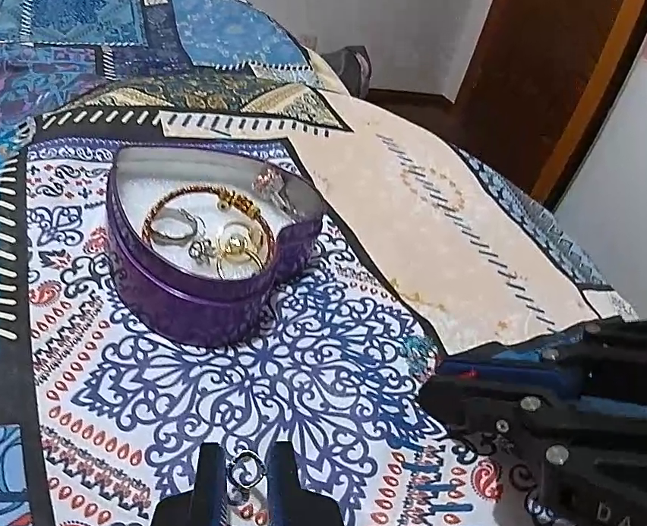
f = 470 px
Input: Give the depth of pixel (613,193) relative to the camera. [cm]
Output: 102.6 cm.
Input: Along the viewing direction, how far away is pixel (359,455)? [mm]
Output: 152 mm.
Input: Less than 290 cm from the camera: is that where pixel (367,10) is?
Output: Yes.
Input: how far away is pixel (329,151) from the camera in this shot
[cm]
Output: 33.4 cm.
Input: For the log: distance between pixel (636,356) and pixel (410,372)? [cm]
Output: 9.4 cm.
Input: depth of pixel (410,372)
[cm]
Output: 18.6 cm.
